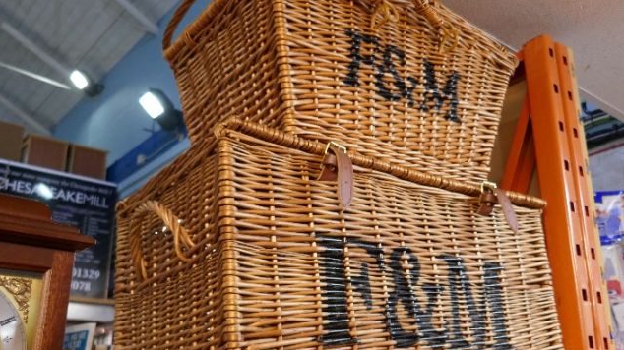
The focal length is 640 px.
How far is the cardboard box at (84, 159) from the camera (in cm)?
502.0
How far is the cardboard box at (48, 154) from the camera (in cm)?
480.1
